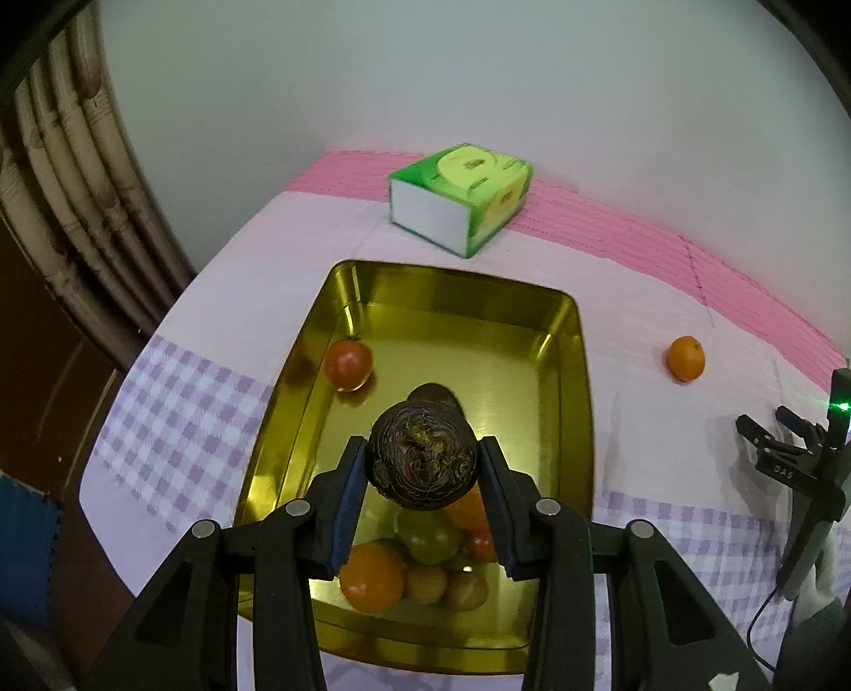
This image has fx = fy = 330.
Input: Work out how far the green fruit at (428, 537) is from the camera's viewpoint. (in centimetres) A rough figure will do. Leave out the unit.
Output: 15
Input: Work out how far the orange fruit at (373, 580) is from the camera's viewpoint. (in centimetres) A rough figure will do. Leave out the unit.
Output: 13
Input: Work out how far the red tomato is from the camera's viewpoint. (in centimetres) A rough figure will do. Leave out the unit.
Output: 20
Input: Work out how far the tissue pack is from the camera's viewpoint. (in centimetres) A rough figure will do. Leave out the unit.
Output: 25
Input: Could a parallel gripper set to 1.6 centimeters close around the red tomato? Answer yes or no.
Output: no
